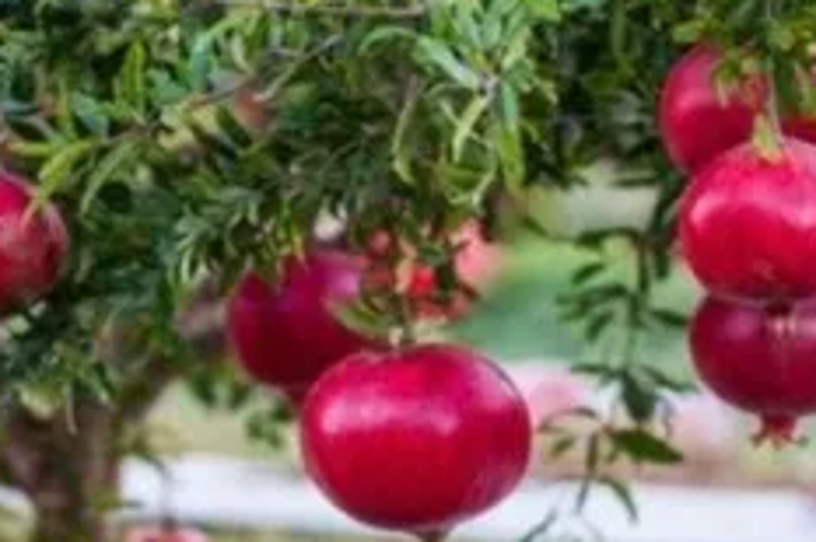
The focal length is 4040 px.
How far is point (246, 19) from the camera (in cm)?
148.1
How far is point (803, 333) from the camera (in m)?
1.623
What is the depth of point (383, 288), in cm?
163.6
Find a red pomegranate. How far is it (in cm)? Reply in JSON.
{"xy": [415, 438], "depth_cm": 158.7}
